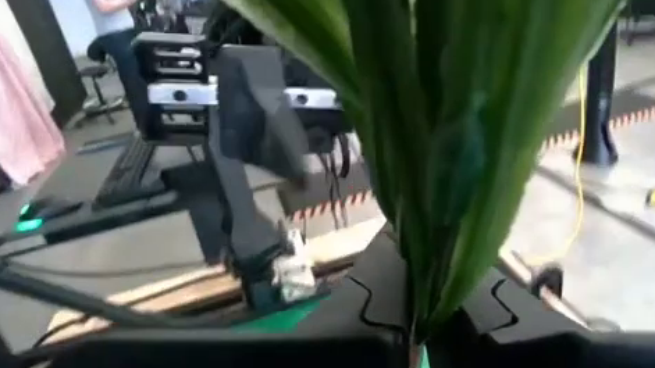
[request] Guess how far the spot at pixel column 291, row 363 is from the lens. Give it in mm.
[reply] Depth: 36 mm.
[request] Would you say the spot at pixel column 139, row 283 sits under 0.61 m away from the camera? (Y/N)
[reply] N
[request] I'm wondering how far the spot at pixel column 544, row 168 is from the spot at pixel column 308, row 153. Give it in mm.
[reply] Roughly 3063 mm in a straight line.
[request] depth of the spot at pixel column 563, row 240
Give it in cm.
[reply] It's roughly 221.6 cm from the lens.
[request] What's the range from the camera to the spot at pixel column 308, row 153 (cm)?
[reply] It's 22.1 cm away.
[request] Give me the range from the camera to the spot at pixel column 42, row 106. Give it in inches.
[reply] Looks like 166.7 in.
